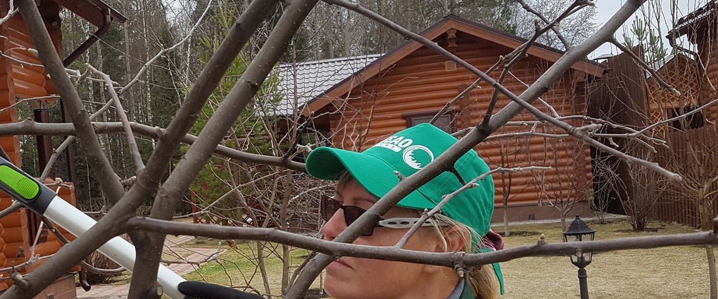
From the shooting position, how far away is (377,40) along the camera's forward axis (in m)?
26.6

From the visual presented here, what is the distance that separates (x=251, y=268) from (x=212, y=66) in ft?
38.5

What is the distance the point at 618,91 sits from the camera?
1891cm

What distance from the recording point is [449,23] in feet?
51.8

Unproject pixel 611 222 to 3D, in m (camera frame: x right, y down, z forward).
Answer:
(5.36, 1.55, 16.70)

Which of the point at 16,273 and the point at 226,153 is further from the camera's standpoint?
the point at 226,153

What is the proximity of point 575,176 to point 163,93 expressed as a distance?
1125 centimetres

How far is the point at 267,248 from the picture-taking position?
1049 centimetres

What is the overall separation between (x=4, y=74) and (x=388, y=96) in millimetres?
10580

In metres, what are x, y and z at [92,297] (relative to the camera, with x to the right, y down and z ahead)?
(-3.56, 1.98, 10.07)

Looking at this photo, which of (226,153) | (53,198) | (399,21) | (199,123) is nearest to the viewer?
(53,198)

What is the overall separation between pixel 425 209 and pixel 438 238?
204 millimetres

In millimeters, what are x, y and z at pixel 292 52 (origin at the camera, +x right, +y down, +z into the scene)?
(-654, -948, 7541)

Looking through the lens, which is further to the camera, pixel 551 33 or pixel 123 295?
pixel 551 33

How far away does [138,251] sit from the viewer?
85 centimetres

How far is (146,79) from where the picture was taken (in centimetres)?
1952

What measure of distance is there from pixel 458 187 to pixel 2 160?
3.62ft

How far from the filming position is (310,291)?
9.65m

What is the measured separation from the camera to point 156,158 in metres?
0.78

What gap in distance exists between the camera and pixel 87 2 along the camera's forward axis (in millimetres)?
8540

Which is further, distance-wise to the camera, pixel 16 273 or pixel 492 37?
pixel 492 37

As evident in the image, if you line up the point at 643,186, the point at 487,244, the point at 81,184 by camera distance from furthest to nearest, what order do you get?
the point at 81,184 → the point at 643,186 → the point at 487,244

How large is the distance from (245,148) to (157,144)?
20.7 feet
